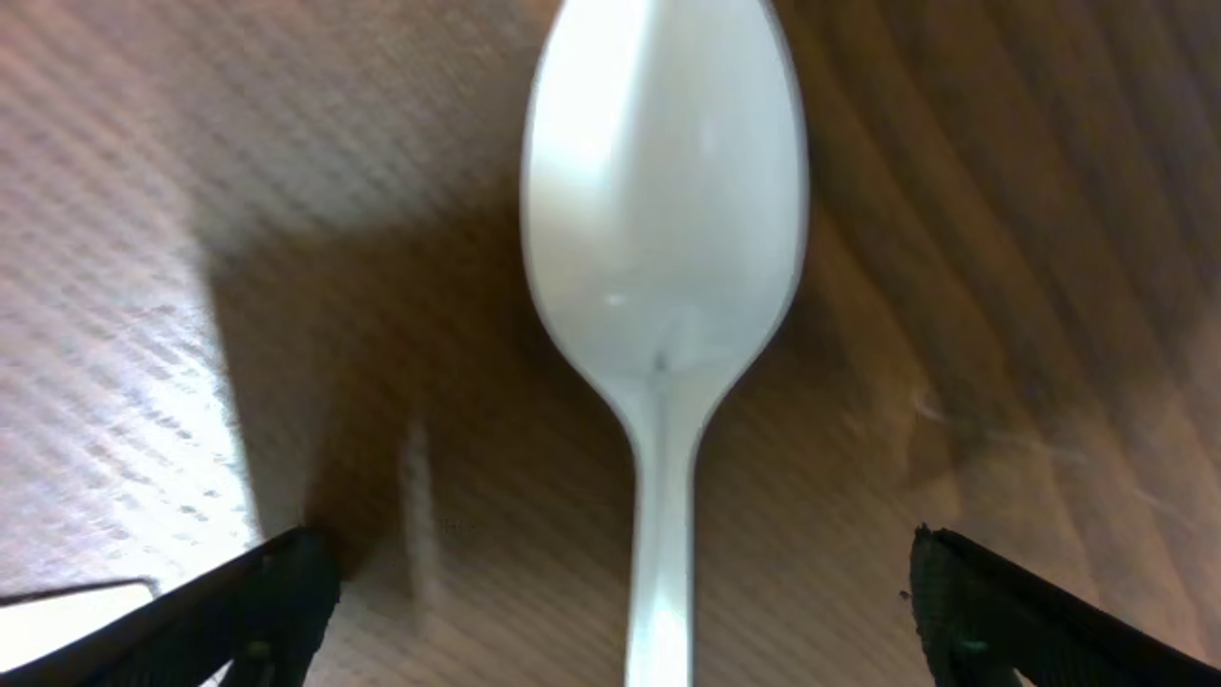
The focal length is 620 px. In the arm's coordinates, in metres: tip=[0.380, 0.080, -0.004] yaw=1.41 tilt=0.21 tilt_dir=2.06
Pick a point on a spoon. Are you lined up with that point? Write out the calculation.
Spoon: at (662, 163)
Where the gripper would land: (602, 536)
Error right in the image ≈ 0.008 m
Error up in the image ≈ 0.059 m
Image right, in the arm's axes = (cos(yaw), sin(yaw)) = (cos(1.41), sin(1.41)) = (0.160, 0.987)
Image up, in the arm's axes = (-sin(yaw), cos(yaw)) = (-0.987, 0.160)
Move = error right * image right + error up * image up = 0.008 * (0.160, 0.987) + 0.059 * (-0.987, 0.160) = (-0.057, 0.017) m
New position = tip + move = (0.380, 0.080) + (-0.057, 0.017) = (0.323, 0.097) m
Distance to move = sqrt((-0.057)^2 + 0.017^2) = 0.059 m
Lined up (within 0.02 m)? 0.059 >= 0.02, so no
